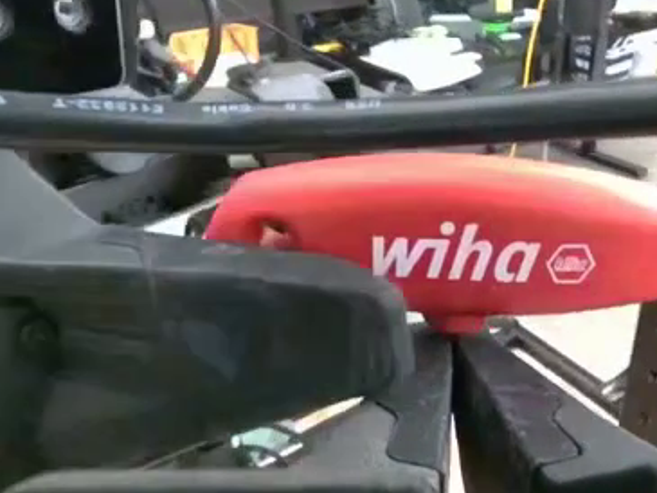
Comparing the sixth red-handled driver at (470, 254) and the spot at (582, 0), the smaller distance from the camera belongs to the sixth red-handled driver at (470, 254).
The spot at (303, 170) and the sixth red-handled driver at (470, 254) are 0.028m apart.
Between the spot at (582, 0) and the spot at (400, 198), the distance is 2.011m.
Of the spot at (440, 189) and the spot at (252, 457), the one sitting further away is the spot at (252, 457).
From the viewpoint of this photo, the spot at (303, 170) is 0.089m away.
